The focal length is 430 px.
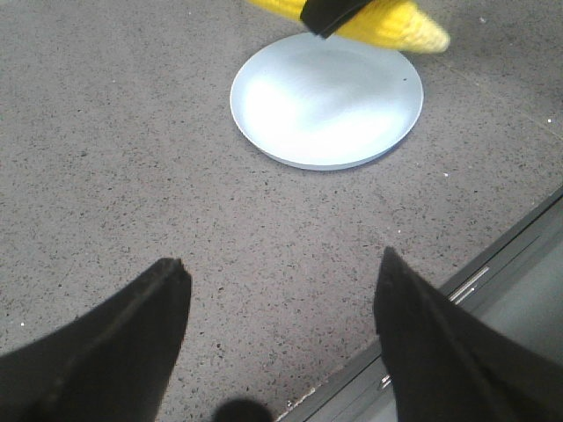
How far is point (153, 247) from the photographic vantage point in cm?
35.5

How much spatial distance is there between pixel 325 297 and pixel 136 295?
0.244 meters

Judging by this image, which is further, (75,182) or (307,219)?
(75,182)

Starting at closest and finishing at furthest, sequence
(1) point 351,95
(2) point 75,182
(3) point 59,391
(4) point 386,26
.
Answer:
1. (3) point 59,391
2. (4) point 386,26
3. (2) point 75,182
4. (1) point 351,95

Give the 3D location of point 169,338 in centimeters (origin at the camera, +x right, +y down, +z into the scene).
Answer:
(-2.7, 3.5, 10.3)

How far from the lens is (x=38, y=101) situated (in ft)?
1.544

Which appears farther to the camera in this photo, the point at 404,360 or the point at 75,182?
the point at 75,182

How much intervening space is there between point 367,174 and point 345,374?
0.549 ft

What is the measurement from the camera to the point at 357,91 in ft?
1.422

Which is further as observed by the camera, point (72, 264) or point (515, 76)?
point (515, 76)

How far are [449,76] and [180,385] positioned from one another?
0.374m

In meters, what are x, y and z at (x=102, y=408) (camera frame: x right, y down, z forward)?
(-0.031, 0.037, 0.075)

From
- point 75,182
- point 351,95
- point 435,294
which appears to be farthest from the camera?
point 351,95

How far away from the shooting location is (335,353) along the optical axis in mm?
296

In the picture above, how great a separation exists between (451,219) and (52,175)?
1.178 feet

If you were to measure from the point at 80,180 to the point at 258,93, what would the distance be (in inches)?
7.45

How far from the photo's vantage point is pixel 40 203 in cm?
39.0

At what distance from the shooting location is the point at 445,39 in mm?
344

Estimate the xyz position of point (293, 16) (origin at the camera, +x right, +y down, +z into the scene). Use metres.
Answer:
(0.009, -0.149, 0.369)

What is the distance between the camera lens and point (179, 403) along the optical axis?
286 mm

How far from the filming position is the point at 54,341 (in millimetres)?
73

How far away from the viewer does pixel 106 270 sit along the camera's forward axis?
1.136ft
